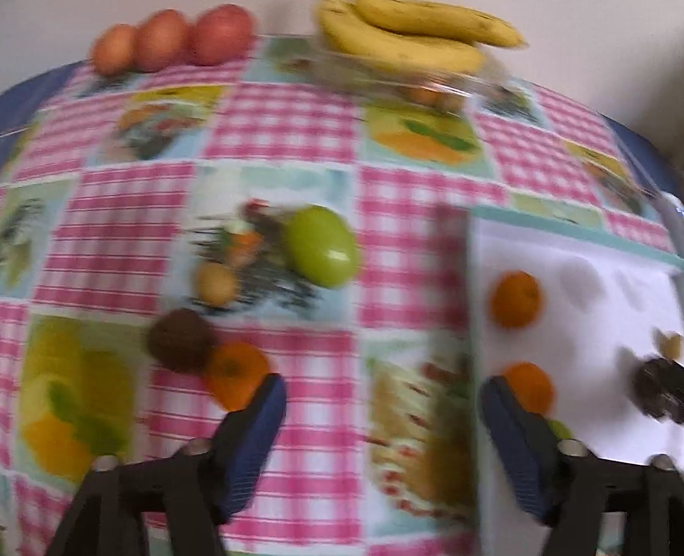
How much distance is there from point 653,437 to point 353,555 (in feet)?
0.820

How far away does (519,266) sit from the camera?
223 millimetres

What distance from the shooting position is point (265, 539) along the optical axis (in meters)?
0.137

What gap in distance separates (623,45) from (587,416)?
20.15 inches

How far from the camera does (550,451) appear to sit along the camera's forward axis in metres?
0.065

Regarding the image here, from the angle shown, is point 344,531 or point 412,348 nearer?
point 344,531

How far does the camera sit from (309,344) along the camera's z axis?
0.622 feet

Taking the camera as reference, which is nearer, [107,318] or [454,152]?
[107,318]

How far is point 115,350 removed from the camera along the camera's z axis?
17.4 cm

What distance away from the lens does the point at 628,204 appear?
27.5cm

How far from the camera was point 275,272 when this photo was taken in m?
0.208

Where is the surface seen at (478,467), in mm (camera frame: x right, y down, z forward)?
(66, 96, 143)

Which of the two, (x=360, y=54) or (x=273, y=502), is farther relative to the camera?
(x=360, y=54)

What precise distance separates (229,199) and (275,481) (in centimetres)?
18.1

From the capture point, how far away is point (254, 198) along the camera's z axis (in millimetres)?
229

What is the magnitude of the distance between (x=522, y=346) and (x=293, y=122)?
246 mm

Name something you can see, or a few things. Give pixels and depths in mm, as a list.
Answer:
- green fruit (323, 247): 181 mm
- white tray (570, 230): 218 mm
- dark round fruit (181, 341): 157 mm

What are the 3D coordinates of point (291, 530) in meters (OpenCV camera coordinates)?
(-0.030, 0.130, 0.141)
